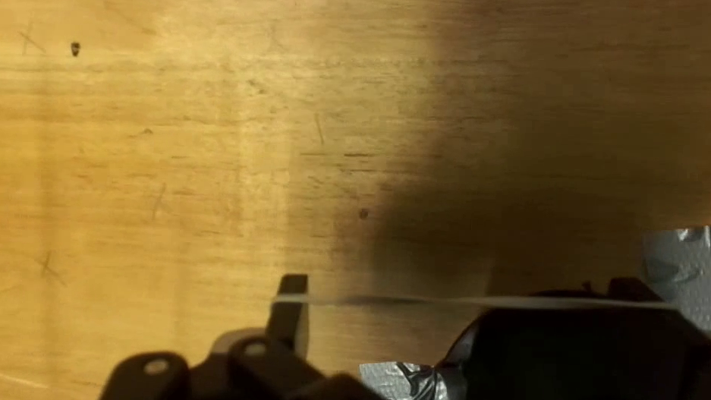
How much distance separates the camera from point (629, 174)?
210mm

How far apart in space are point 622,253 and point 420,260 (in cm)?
7.7

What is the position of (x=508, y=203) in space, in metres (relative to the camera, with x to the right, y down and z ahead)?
(0.060, 0.002, 0.219)

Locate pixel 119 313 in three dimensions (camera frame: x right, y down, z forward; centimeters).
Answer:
(-11.0, 5.3, 25.7)

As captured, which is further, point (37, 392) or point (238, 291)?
point (37, 392)

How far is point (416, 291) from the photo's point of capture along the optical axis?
0.23m

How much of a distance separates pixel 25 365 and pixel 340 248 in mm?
172

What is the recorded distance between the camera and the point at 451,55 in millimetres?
215

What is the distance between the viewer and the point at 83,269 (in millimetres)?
257

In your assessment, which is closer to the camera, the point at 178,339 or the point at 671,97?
the point at 671,97

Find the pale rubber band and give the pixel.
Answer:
(388, 300)

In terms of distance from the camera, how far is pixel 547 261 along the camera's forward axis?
220 millimetres

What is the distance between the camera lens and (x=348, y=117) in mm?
225

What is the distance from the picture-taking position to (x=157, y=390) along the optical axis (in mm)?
97

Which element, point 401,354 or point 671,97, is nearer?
point 671,97

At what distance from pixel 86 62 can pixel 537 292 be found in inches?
8.37

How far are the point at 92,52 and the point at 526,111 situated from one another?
182 mm

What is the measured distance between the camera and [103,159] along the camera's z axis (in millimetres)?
247
